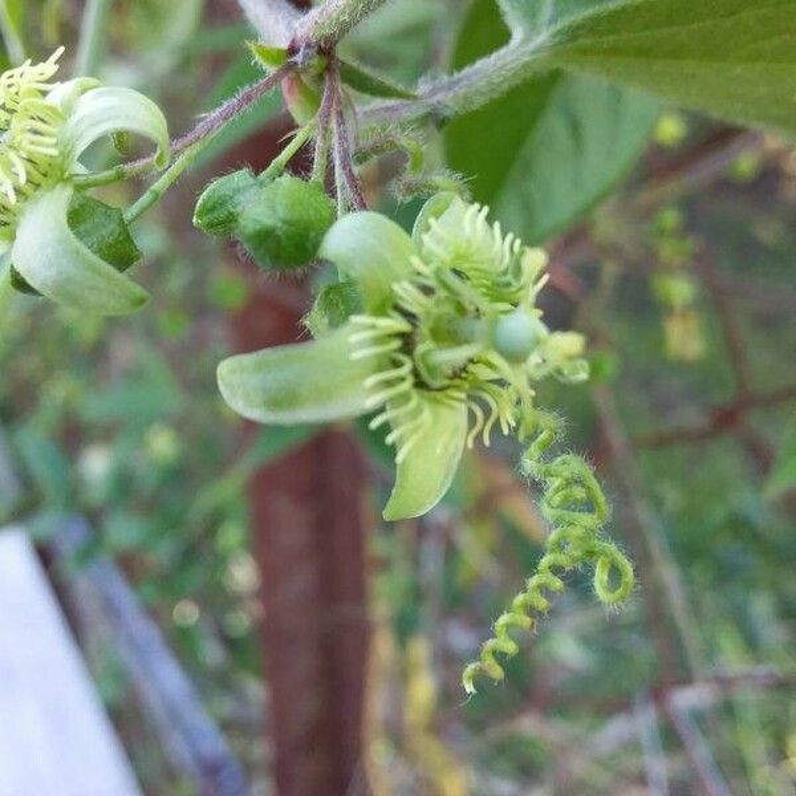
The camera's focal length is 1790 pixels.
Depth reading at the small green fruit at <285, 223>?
Around 11.7 centimeters.
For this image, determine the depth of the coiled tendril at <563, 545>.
Depth: 12.5 centimeters.
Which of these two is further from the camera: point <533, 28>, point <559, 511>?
Point <533, 28> is farther.
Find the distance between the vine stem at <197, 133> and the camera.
Looks like 12.4 centimeters.
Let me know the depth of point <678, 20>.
It's roughly 13.5 centimeters from the lens.
